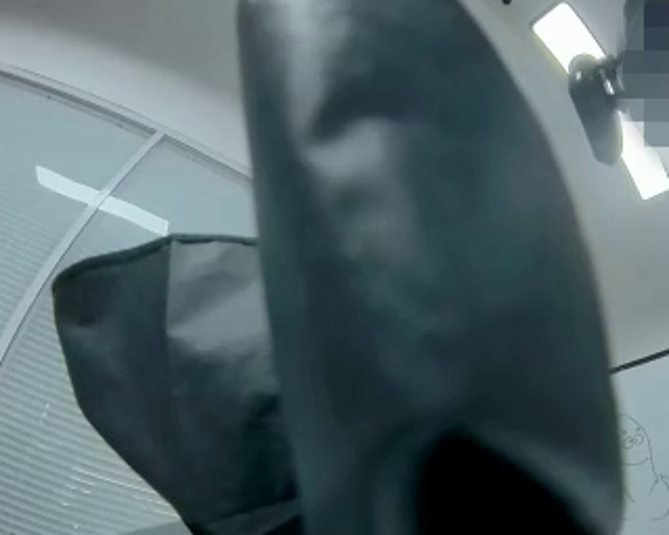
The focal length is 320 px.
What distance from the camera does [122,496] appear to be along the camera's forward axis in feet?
1.870

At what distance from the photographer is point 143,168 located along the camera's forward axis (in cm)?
113.2

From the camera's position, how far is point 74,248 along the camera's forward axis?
84.4cm

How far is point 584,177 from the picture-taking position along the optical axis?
3.442 feet

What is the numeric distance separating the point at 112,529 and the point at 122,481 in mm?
128

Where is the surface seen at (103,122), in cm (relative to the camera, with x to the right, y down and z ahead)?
(-91.4, -63.5, 114.3)

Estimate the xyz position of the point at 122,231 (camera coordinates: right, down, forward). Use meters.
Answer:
(-0.686, -0.147, 0.962)

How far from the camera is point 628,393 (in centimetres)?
72.8

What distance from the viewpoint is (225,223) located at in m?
1.203

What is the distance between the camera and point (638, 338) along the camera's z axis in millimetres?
766

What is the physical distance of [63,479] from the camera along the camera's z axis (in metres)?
0.518

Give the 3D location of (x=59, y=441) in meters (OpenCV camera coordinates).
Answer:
(-0.699, 0.380, 0.564)

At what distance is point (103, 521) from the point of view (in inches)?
20.07
